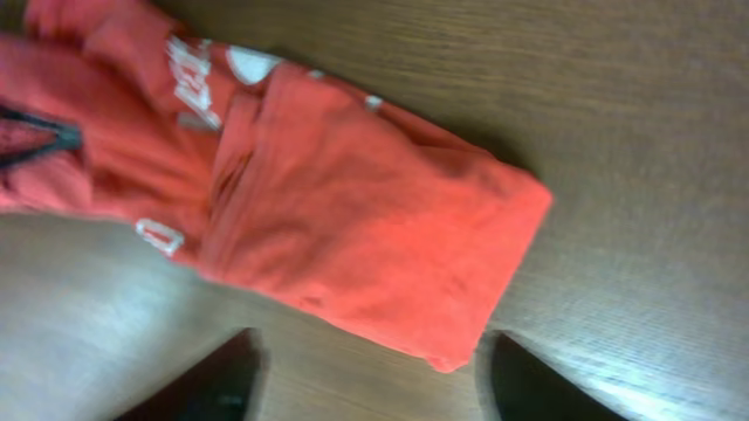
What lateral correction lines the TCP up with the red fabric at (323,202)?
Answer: 0.03m left
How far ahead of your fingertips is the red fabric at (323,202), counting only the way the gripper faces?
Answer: 0.15m
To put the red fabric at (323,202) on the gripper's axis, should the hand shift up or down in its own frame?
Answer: down
